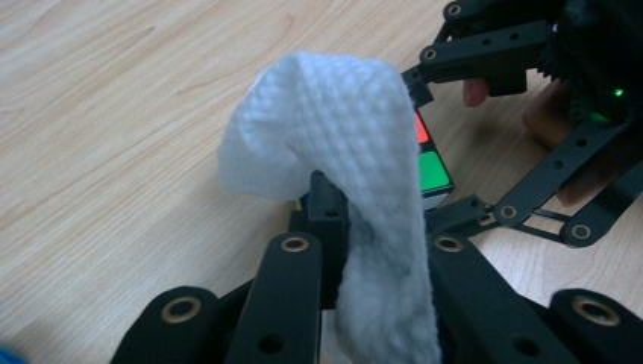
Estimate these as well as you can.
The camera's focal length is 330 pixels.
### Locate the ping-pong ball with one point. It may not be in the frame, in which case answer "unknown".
unknown

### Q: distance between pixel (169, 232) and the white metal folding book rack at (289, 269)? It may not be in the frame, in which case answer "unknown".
unknown

